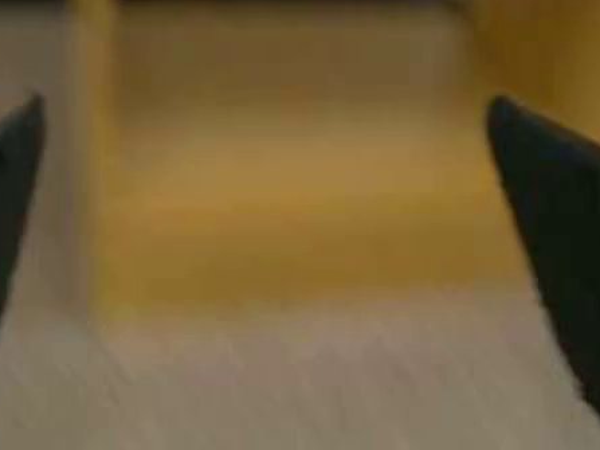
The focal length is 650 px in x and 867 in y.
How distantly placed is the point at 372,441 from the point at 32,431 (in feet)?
0.92

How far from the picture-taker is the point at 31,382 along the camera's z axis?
0.55 m

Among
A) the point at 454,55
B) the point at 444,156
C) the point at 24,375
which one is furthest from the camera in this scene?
the point at 454,55

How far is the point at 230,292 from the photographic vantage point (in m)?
0.62

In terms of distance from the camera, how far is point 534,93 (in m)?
0.81

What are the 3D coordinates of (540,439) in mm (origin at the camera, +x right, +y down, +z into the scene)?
(201, 135, 595)

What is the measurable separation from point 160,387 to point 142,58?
31.7 cm

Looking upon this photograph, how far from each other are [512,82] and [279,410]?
1.544ft

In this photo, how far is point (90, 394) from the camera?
548mm

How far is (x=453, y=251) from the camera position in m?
0.67

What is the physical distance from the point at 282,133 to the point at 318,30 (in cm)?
22.7

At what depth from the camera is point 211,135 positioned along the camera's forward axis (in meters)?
0.66

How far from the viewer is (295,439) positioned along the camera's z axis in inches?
21.78

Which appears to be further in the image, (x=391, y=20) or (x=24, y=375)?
(x=391, y=20)

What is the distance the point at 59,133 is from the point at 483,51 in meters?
0.57

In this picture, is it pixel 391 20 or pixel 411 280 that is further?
pixel 391 20

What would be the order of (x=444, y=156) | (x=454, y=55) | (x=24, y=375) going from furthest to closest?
(x=454, y=55) > (x=444, y=156) > (x=24, y=375)

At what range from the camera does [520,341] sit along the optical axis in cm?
66.9

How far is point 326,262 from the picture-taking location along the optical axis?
0.63 metres

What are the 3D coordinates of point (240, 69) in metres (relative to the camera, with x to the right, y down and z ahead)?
(-0.072, -0.141, 0.766)

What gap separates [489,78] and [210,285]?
44.4 centimetres

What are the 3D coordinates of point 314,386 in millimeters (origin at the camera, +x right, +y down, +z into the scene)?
(11, 106, 594)

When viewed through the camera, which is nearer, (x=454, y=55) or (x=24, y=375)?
(x=24, y=375)
